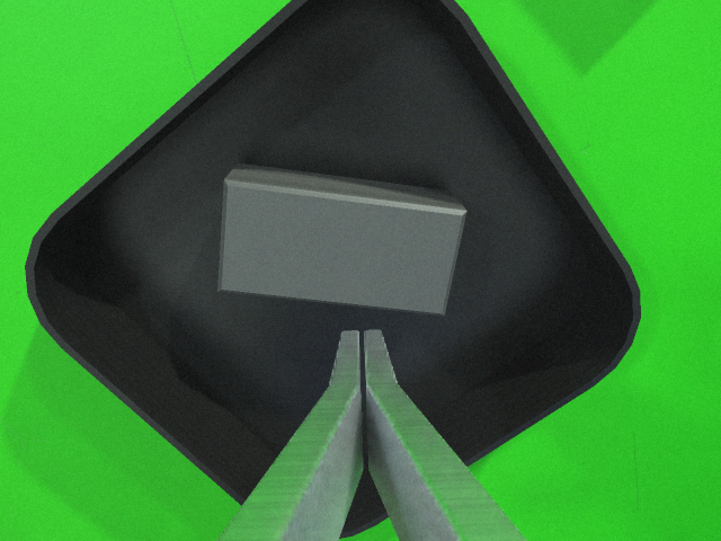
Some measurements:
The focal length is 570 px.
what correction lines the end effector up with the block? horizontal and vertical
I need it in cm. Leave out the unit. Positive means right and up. (-0.7, 1.8)
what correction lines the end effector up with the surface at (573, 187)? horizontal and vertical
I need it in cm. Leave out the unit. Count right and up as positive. (6.6, 3.6)
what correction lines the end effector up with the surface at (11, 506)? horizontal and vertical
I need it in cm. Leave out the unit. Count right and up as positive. (-15.7, -11.5)
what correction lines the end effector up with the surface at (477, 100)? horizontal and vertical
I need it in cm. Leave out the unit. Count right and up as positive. (4.1, 6.1)
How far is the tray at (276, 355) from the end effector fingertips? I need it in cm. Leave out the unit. 10.2
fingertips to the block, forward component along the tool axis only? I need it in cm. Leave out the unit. 5.4
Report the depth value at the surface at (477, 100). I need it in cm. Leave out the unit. 20.0
